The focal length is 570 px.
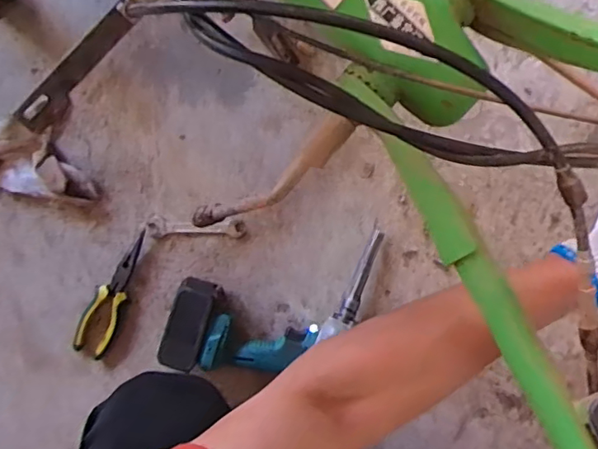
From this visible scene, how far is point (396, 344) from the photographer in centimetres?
41.8

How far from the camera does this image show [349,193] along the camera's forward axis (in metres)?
0.77

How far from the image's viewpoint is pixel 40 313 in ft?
2.49

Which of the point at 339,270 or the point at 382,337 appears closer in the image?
the point at 382,337

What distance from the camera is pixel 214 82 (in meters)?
0.77

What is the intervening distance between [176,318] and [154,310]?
0.305 ft

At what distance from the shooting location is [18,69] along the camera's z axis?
0.75 m

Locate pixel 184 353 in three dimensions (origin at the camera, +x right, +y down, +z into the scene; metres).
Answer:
(-0.142, 0.160, 0.706)

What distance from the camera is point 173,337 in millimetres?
702

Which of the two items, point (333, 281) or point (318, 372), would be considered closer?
point (318, 372)

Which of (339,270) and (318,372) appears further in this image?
(339,270)

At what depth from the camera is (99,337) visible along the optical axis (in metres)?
0.77

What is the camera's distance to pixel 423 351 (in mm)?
418

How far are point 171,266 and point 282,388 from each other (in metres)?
0.41

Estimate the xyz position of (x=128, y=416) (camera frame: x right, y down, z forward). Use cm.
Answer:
(-12.3, 13.9, 41.3)

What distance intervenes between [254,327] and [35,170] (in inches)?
13.85

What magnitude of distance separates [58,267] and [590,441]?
66.2 centimetres

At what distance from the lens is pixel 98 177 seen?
0.77 meters

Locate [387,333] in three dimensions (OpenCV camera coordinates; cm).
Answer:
(6.5, 8.0, 42.0)

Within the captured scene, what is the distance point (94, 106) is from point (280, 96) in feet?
0.81

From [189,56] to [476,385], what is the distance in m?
0.59
